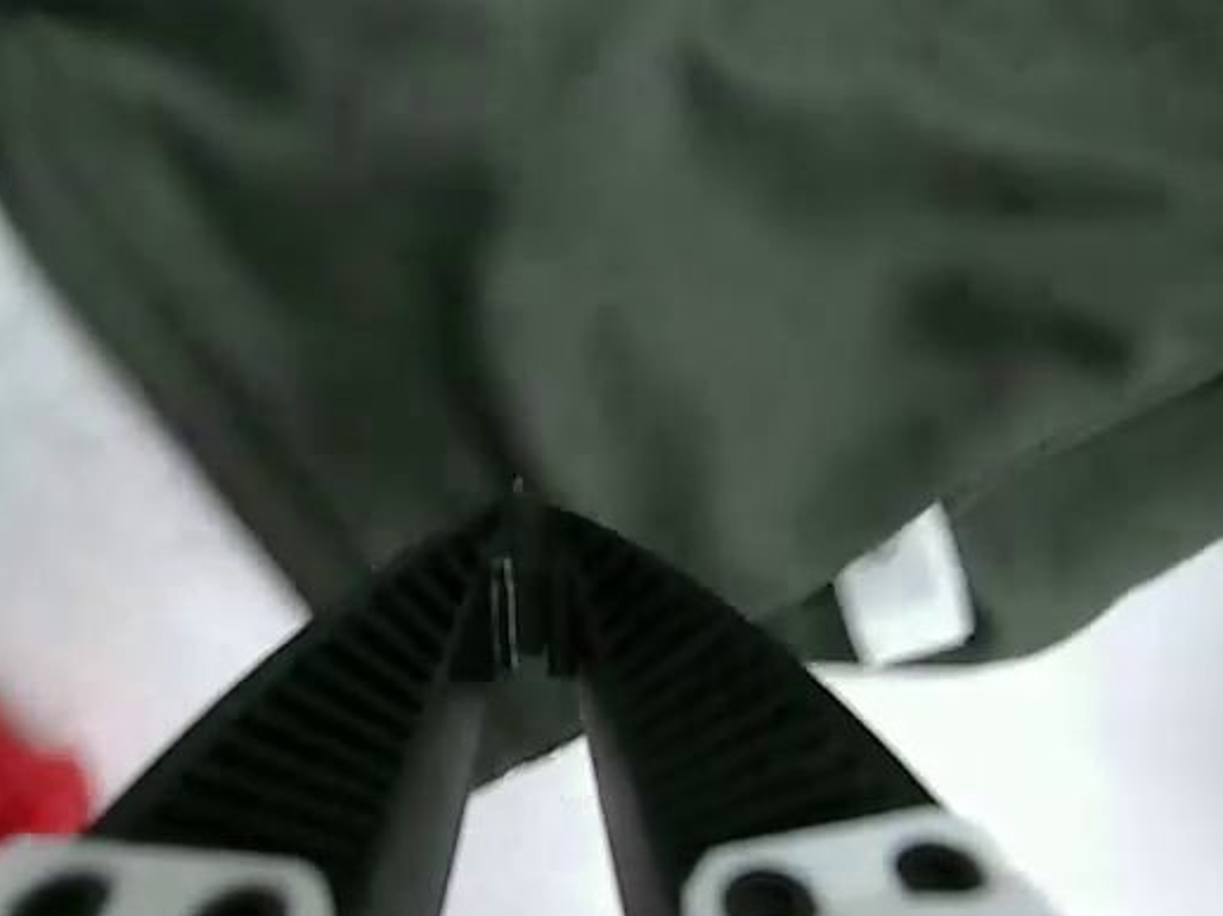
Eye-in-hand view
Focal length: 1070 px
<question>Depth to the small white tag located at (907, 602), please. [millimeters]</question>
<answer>162 millimeters</answer>
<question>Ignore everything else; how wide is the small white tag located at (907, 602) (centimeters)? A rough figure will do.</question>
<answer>2 centimeters</answer>
